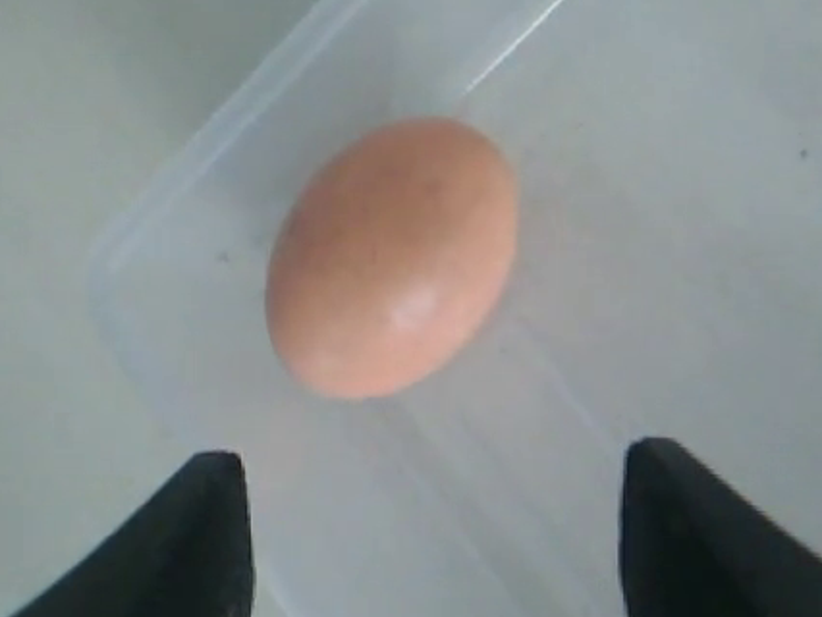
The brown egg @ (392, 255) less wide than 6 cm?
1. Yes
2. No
1
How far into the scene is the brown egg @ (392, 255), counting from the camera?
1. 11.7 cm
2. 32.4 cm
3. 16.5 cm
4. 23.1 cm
3
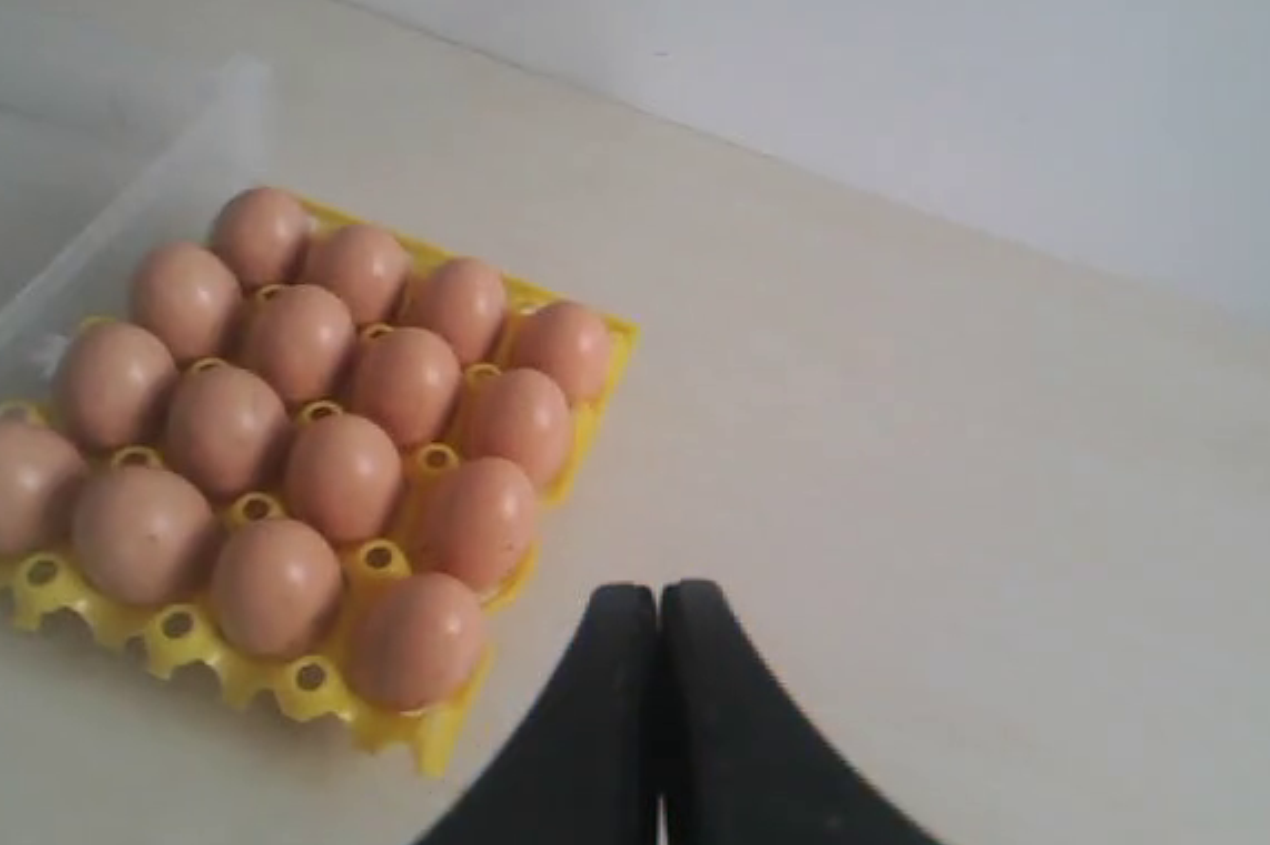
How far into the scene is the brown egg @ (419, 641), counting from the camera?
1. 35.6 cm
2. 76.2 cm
1
